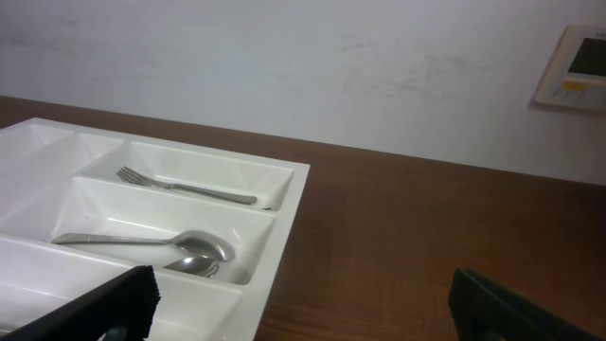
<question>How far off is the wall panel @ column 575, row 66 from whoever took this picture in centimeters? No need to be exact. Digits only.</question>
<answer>49</answer>
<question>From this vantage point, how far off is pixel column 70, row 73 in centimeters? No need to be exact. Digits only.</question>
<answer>64</answer>
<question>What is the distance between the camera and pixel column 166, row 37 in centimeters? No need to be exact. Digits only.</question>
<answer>58</answer>
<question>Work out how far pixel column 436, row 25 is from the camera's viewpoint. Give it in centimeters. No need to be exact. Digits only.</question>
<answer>51</answer>
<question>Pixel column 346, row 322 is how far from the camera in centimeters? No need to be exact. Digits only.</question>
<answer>28</answer>
